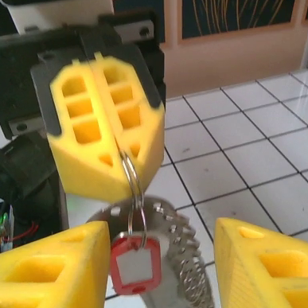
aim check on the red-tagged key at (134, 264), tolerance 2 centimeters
No
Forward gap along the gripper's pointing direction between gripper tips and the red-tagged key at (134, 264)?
0.6 inches
